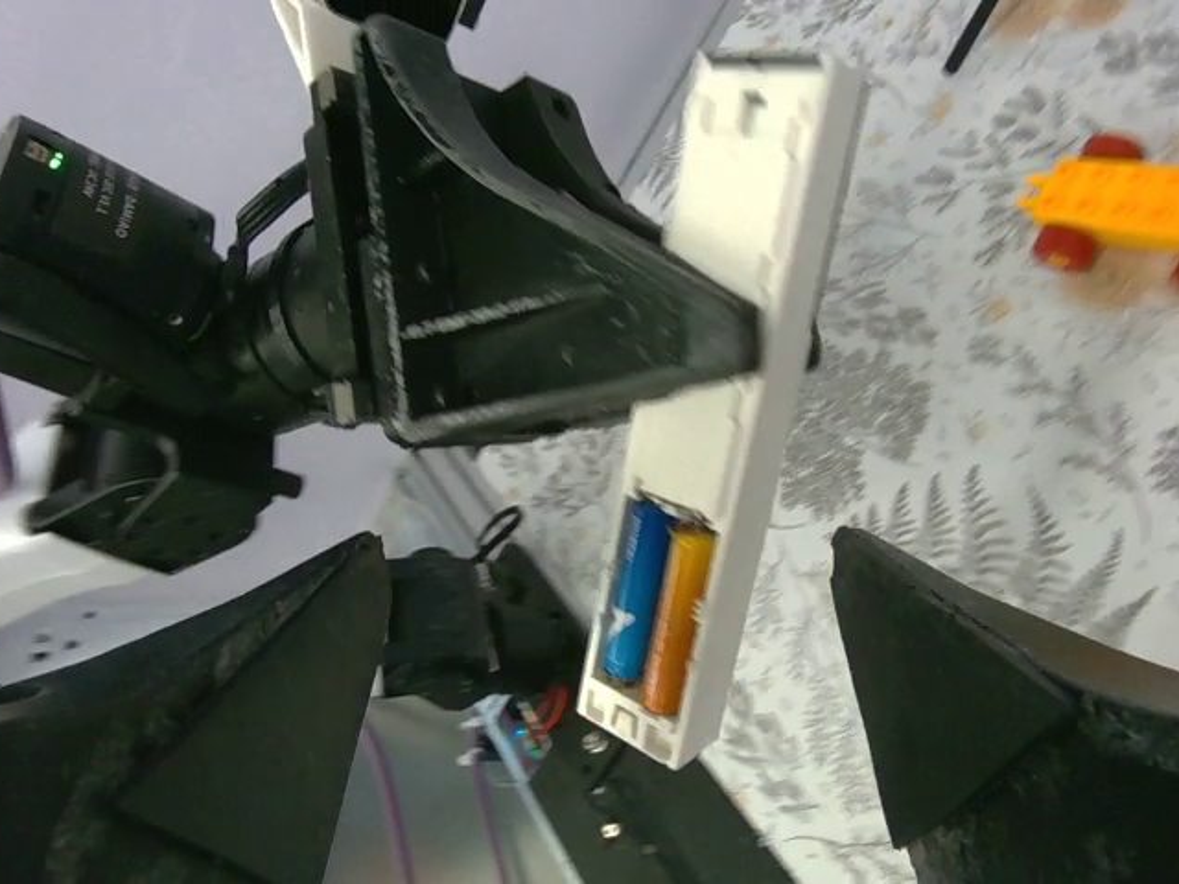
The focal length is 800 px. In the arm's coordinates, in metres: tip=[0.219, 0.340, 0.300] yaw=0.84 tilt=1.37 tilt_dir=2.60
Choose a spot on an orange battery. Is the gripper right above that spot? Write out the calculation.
Orange battery: pixel (689, 560)
Where the gripper would land: (713, 578)
Error right in the picture ≈ -0.003 m
Error up in the picture ≈ 0.004 m
Picture right, in the arm's axes = (cos(yaw), sin(yaw)) = (cos(0.84), sin(0.84)) = (0.667, 0.745)
Picture up, in the arm's axes = (-sin(yaw), cos(yaw)) = (-0.745, 0.667)
Move = error right · picture right + error up · picture up = -0.003 · (0.667, 0.745) + 0.004 · (-0.745, 0.667) = (-0.005, 0.000) m
Target = tip + move = (0.219, 0.340) + (-0.005, 0.000) = (0.214, 0.340) m
Length of the move = √((-0.005)² + 0.000²) = 0.005 m
Lined up (within 0.02 m)? 0.005 < 0.02, so yes
